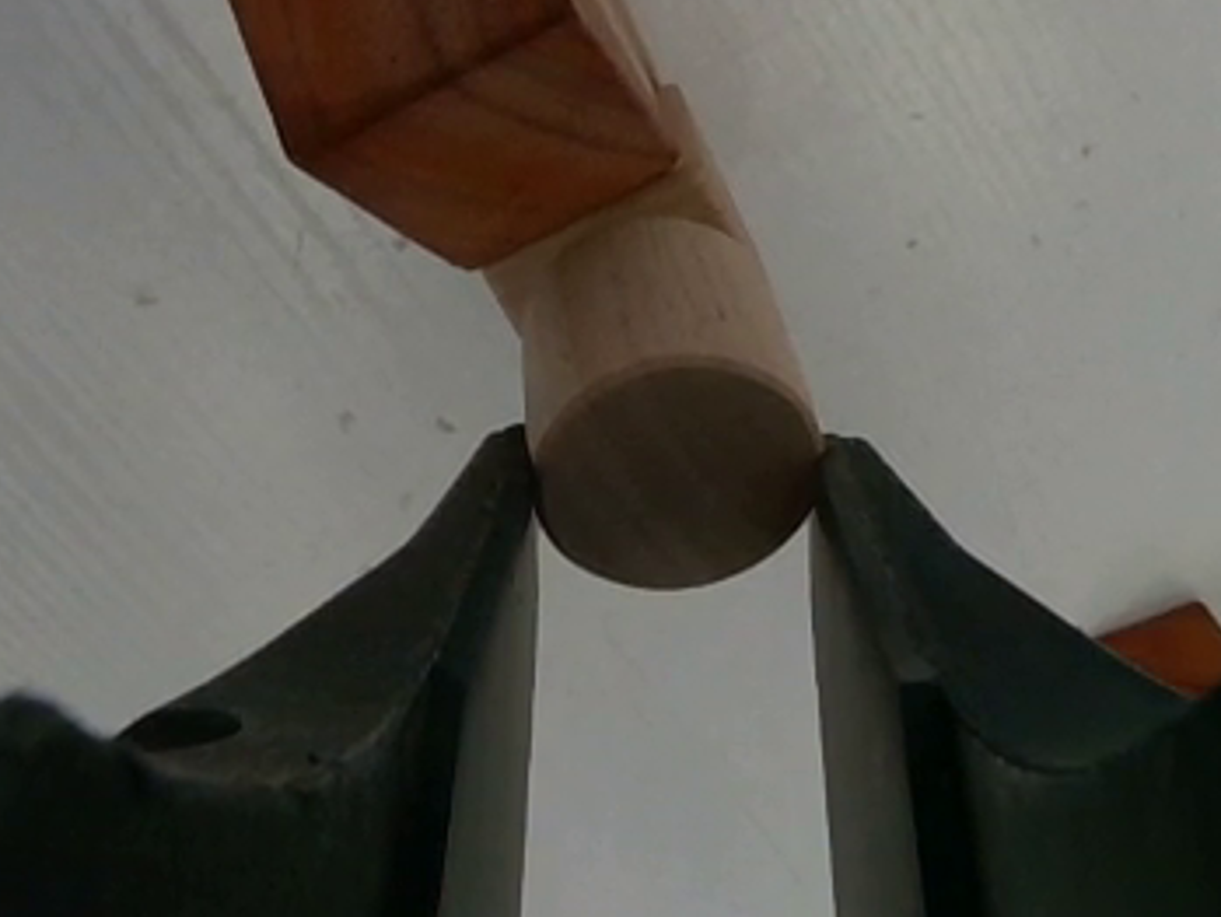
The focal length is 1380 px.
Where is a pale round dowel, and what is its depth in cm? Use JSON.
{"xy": [666, 411], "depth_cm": 13.1}
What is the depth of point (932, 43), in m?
0.201
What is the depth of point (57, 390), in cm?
20.8
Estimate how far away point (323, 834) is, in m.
0.047
